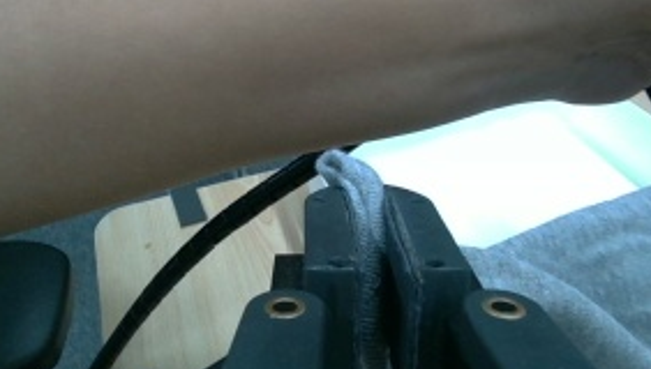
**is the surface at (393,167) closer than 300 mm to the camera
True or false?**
false

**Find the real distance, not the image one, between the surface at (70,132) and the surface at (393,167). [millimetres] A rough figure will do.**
329

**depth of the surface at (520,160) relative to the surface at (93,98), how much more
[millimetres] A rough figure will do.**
314

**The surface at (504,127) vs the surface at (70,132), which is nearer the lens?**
surface at (70,132)

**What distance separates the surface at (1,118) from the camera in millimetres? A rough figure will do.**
124

